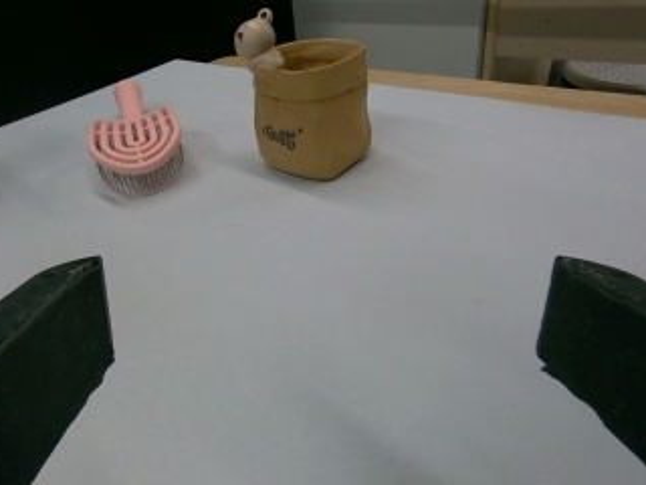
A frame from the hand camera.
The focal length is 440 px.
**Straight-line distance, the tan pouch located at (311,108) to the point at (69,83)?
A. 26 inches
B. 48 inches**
B.

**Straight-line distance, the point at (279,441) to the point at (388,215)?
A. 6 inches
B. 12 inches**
A.

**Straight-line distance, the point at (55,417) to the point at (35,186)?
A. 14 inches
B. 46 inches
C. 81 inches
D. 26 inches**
A.

